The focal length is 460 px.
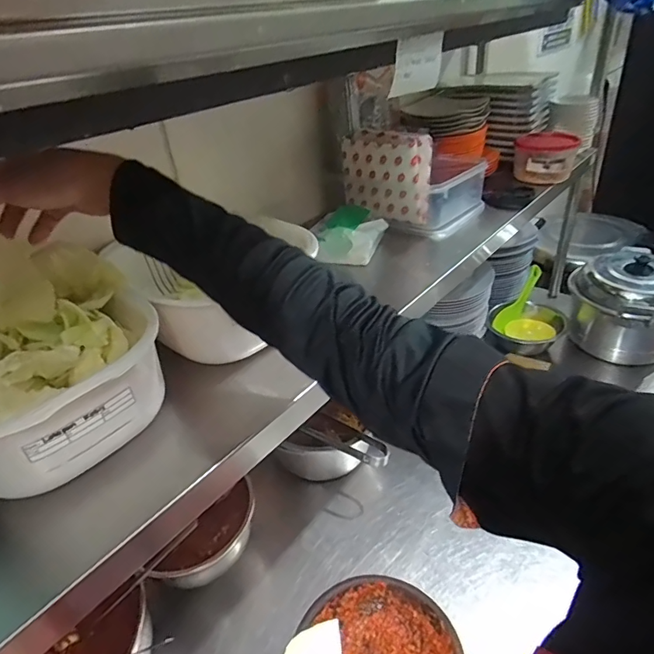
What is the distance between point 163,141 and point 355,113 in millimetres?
320

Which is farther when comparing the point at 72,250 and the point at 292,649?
the point at 292,649

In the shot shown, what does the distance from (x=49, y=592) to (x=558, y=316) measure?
1034 millimetres

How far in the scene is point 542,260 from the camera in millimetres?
1287

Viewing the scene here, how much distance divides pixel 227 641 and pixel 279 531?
0.555ft

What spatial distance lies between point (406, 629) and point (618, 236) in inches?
45.27

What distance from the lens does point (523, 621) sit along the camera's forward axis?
472 millimetres

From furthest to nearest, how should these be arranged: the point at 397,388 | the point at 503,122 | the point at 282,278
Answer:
1. the point at 503,122
2. the point at 282,278
3. the point at 397,388

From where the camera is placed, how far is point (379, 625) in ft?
1.921

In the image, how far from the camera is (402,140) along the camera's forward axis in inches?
25.49

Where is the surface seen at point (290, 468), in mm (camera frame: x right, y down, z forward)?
(-63, 245, 798)

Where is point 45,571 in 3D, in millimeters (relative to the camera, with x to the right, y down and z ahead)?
(-241, 209, 395)

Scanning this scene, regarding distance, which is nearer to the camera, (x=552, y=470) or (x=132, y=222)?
(x=552, y=470)

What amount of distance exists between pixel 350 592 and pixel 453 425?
0.453 m

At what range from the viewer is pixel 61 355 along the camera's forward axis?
36.9 cm

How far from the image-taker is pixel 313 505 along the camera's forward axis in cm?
79.0

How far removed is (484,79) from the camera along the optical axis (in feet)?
3.557

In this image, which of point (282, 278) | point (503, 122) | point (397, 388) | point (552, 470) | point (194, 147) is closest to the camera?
point (552, 470)

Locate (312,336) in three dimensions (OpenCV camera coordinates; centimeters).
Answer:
(-1.0, 0.7, 32.4)

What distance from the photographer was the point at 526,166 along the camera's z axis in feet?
2.728

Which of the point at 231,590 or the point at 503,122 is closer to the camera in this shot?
the point at 231,590

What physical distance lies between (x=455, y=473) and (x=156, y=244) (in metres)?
0.272

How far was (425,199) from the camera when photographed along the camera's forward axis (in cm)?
67.7
